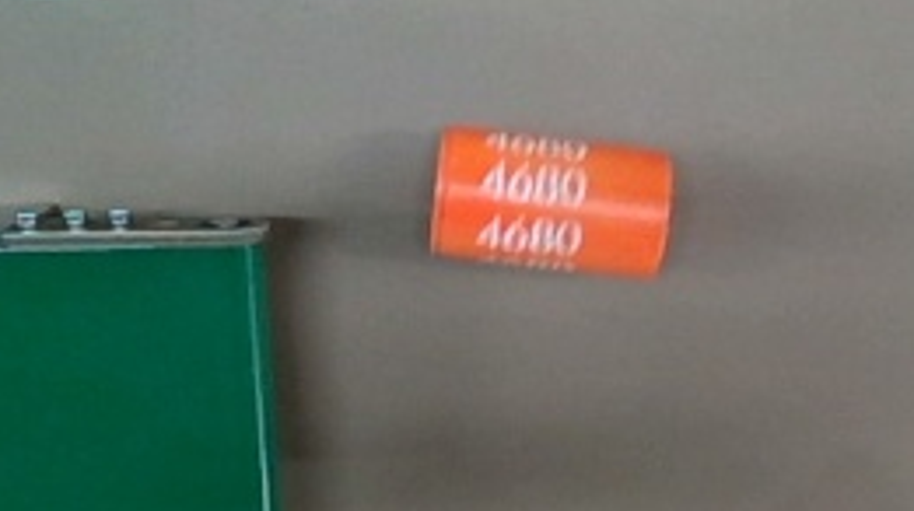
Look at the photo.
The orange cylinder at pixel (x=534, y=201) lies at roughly 46.4 centimetres from the camera.
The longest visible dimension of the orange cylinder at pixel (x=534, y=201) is 8.2 centimetres.
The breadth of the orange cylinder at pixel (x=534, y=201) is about 4.7 centimetres.
